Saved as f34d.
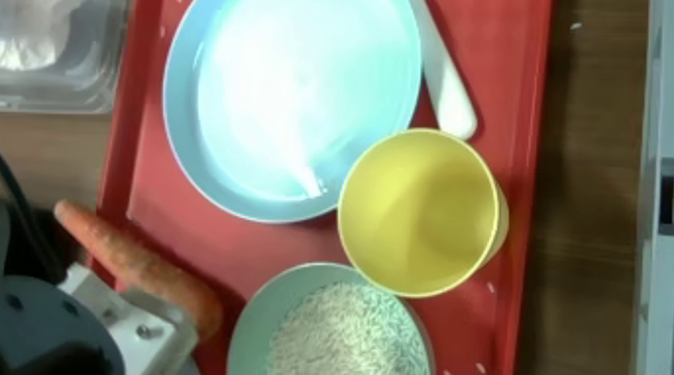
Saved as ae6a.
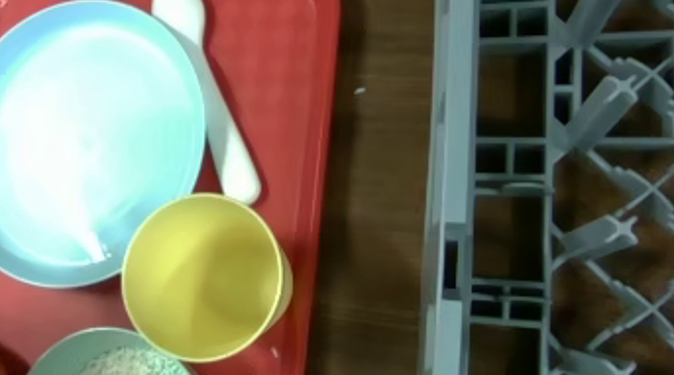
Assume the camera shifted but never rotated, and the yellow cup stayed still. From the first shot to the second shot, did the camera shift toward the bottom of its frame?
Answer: no
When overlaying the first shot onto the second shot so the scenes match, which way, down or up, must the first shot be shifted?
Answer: down
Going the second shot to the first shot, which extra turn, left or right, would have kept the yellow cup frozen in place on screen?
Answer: right
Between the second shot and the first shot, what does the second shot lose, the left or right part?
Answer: left
